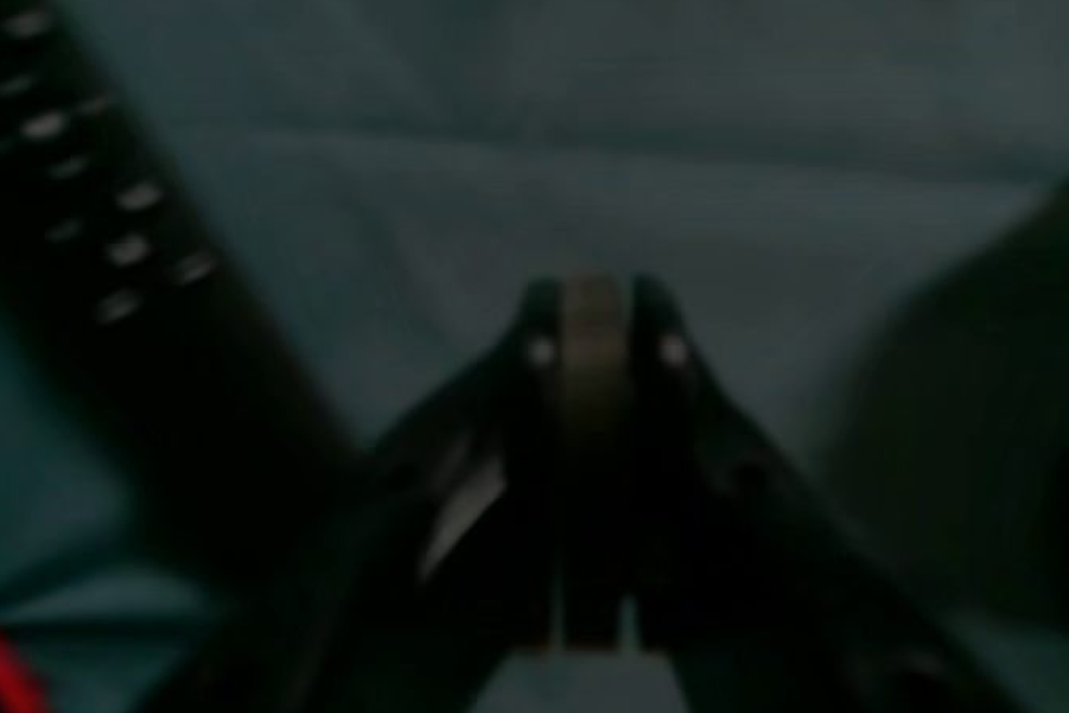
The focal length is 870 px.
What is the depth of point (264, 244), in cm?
21.1
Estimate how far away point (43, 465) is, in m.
0.195
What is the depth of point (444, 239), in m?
0.218
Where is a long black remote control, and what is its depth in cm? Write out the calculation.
Position in the image: (85, 252)
Edge pixels: (18, 339), (200, 216)
Span in the image = √((200 − 18)² + (339 − 216)²) = 220 px
Physical span ≈ 4.9 cm
Distance = focal length × physical span ÷ span in the image = 870 × 4.9 ÷ 220 = 19.4 cm
